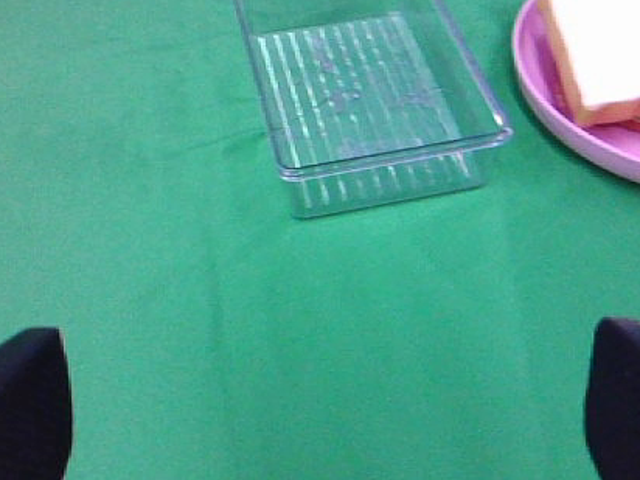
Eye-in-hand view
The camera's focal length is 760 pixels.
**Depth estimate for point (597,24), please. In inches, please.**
I'd estimate 18.6 in.

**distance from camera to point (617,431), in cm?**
Its depth is about 11.3 cm.

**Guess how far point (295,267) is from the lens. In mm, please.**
Around 429 mm.

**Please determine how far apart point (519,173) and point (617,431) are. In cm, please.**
approx 36.8 cm

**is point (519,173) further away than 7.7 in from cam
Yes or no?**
Yes

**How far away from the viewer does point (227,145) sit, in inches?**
19.0 in from the camera.

